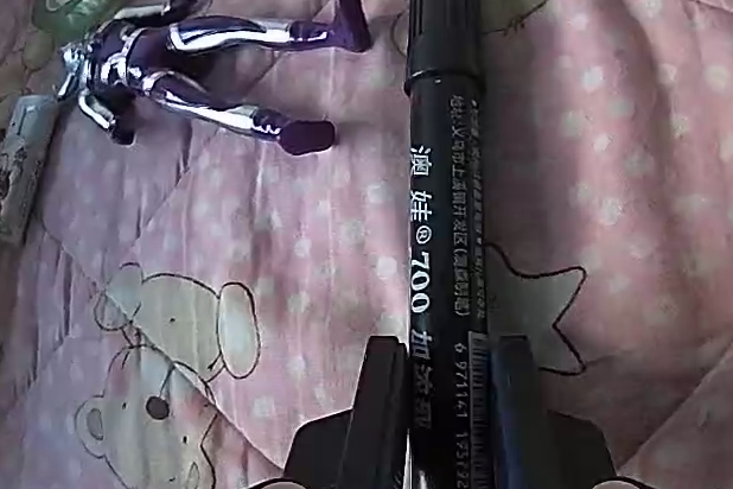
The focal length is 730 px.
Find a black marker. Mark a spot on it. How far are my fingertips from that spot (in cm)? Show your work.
Where the fingertips would meet: pixel (450, 370), depth ≈ 12.9 cm
Black marker: pixel (441, 221), depth ≈ 12.6 cm
Forward = object depth - fingertip depth = 12.6 - 12.9 = -0.3 cm
Right of the fingertips ≈ -0.1 cm
Down from the fingertips ≈ -2.8 cm
Total distance = √(forward² + right² + down²) = √((-0.3)² + (-0.1)² + (-2.8)²) = 2.8 cm
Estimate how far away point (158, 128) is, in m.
0.183
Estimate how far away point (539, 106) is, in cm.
13.8
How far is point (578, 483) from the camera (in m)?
0.084
